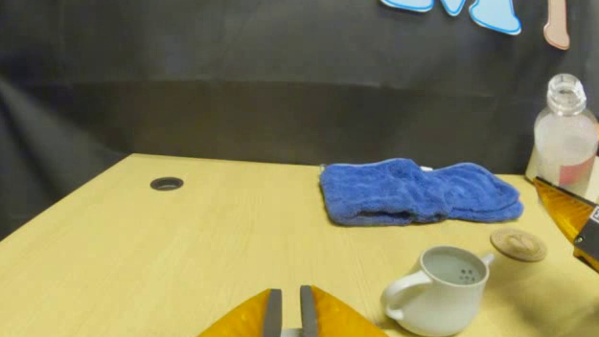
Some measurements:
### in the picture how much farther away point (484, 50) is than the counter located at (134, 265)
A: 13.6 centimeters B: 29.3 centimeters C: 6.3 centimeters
B: 29.3 centimeters

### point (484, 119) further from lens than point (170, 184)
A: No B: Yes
B: Yes

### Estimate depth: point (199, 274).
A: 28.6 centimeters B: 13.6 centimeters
A: 28.6 centimeters

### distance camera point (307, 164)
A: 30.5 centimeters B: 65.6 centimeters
B: 65.6 centimeters

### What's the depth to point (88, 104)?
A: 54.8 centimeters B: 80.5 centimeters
A: 54.8 centimeters

